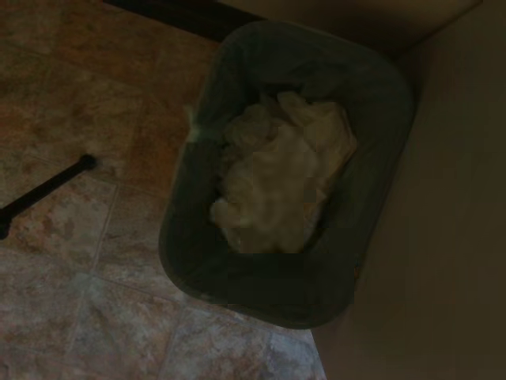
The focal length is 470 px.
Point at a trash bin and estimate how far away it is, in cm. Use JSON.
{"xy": [299, 290], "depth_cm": 69.2}
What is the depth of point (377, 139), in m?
0.687
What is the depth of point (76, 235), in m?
1.004
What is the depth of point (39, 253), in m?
1.008
